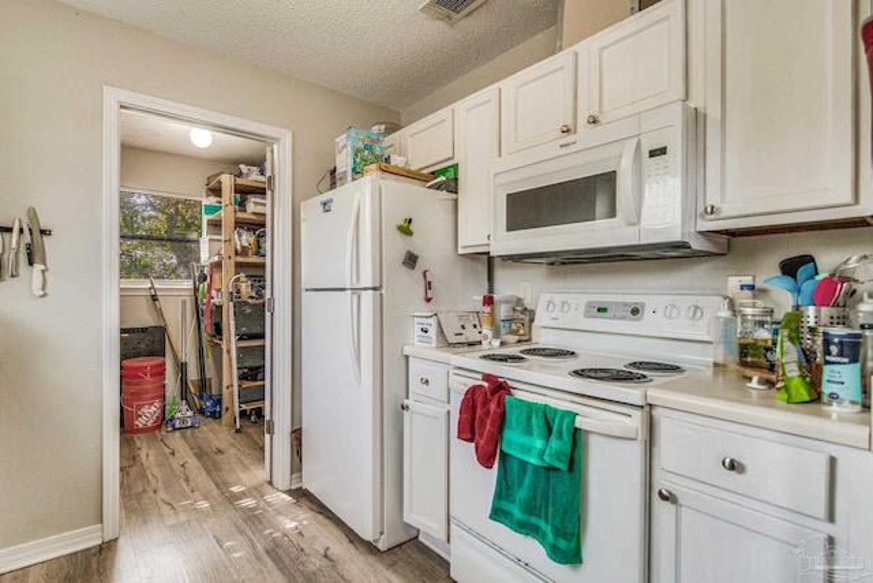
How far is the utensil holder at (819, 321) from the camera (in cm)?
110.7
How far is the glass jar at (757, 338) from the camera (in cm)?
135.6
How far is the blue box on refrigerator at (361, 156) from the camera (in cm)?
229.9
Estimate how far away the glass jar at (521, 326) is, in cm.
222.1
